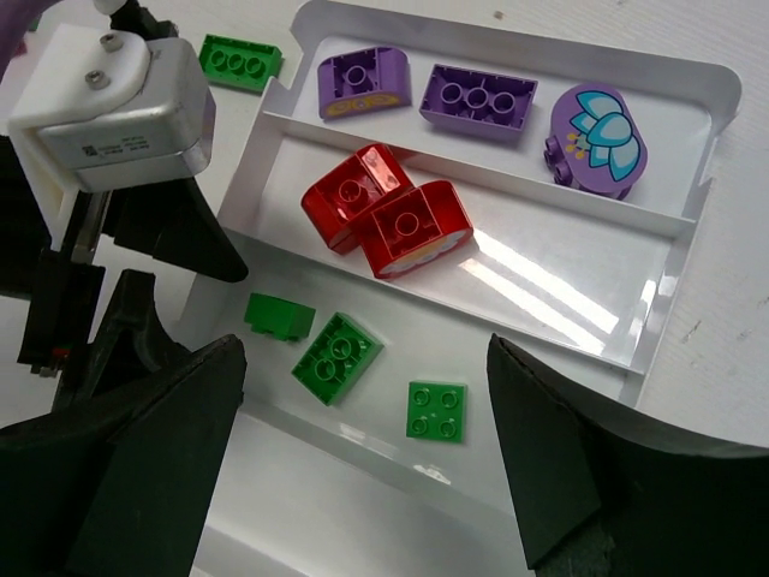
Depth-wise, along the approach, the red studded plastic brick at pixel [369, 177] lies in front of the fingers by 14 centimeters.
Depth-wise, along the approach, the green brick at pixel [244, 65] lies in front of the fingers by 27 centimeters.
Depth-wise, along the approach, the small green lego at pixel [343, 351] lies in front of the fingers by 8 centimeters.
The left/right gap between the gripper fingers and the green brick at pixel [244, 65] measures 10 centimeters left.
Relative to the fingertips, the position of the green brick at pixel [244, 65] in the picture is higher.
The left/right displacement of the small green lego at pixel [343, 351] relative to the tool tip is 2 centimeters left.
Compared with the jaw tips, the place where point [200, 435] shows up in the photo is lower.
